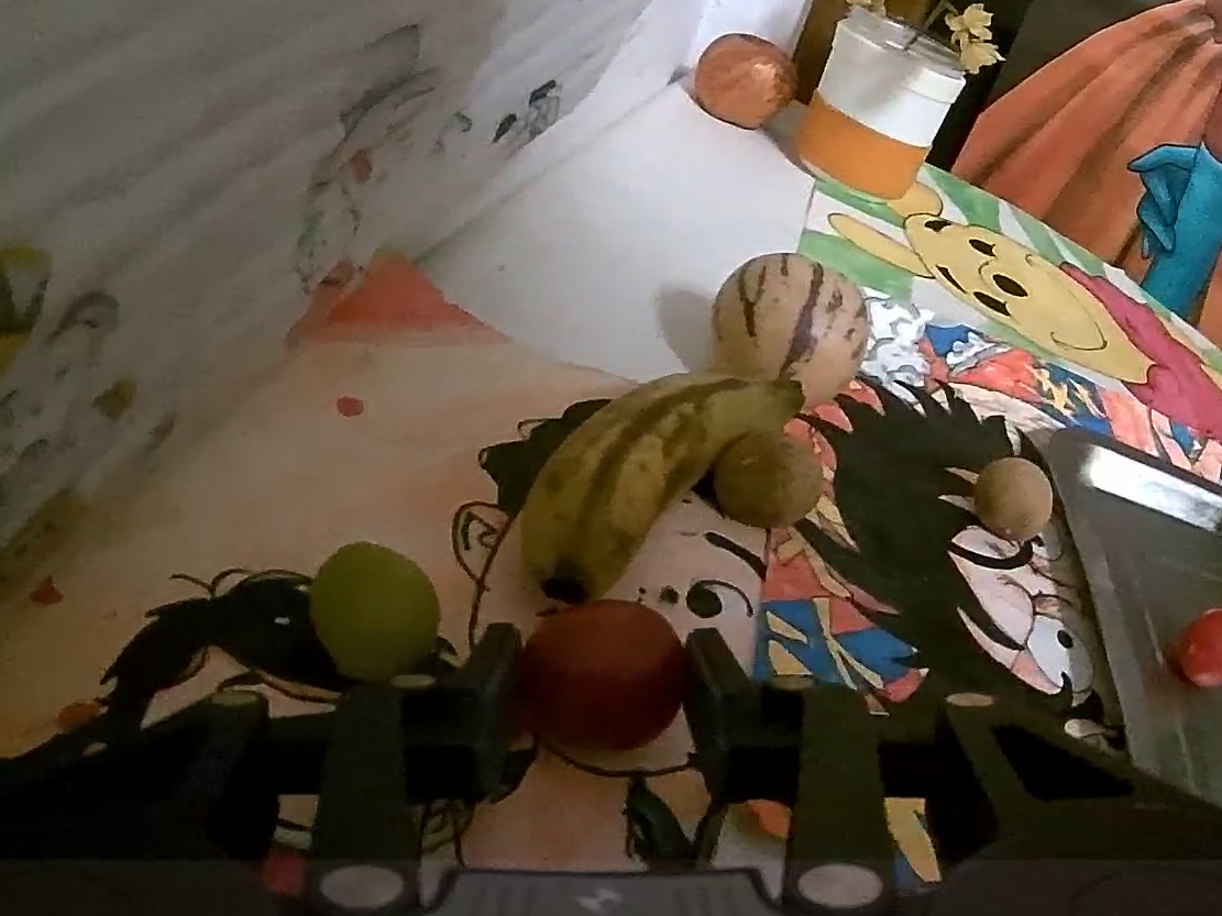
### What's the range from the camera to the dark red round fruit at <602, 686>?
14.3 cm

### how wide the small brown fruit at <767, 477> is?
3.1 cm

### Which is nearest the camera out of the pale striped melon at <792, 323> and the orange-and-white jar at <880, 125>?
The pale striped melon

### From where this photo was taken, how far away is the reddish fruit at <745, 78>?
46.3 cm

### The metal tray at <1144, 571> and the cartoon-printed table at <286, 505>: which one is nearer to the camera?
The cartoon-printed table

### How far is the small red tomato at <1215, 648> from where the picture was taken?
21.5 cm

